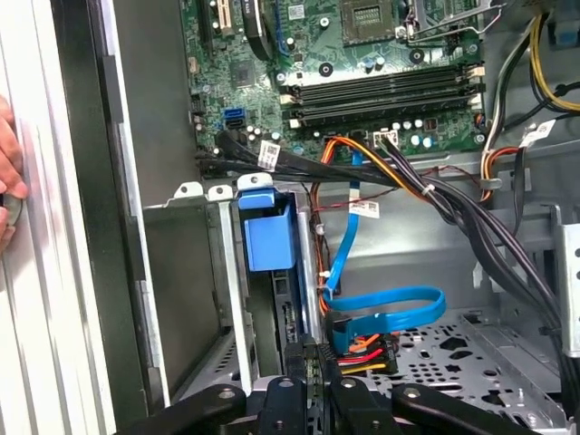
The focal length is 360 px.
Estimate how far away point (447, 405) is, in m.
0.10
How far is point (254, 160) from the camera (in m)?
0.26
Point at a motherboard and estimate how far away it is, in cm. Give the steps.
Pixel: (294, 74)
Edge pixels: (189, 79), (481, 79)
Size in pixels = 481 - 189 = 292 px
Physical size: about 24.5 cm
Depth = focal length * physical size / size in pixels = 360 * 24.5 / 292 = 30.2 cm
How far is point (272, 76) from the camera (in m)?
0.31
